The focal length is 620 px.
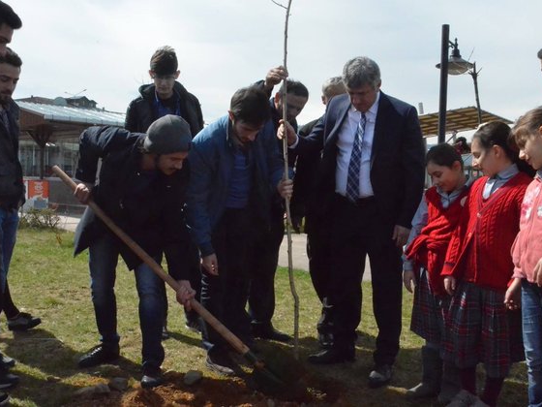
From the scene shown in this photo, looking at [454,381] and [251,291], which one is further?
[251,291]

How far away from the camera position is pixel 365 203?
13.6 feet

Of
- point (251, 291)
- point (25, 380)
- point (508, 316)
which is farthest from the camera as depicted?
point (251, 291)

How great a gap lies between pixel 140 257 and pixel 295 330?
1144mm

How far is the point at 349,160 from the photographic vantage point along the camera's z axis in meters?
4.23

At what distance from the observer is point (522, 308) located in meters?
3.17

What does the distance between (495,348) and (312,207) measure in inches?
70.4

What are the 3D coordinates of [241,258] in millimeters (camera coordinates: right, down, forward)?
(-201, 373, 4253)

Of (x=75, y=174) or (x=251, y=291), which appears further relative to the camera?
(x=251, y=291)

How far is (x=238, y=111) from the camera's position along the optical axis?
3880 mm

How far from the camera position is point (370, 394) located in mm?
3871

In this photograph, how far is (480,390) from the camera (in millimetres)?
3997

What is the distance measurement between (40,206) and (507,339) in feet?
40.7

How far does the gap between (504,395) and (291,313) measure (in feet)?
8.14

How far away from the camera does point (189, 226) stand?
4.06 m

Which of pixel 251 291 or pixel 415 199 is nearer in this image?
pixel 415 199

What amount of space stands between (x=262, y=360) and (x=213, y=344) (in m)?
0.56

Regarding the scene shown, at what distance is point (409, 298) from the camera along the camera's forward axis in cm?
712

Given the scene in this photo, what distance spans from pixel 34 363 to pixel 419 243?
2712 millimetres

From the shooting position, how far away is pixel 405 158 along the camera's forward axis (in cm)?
412

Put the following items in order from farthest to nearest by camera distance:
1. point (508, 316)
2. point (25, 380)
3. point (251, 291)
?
point (251, 291), point (25, 380), point (508, 316)

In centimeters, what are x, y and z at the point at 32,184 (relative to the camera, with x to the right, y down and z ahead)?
(-614, -49, 1613)

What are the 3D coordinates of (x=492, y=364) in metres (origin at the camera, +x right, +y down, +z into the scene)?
(1.20, 0.87, 3.35)
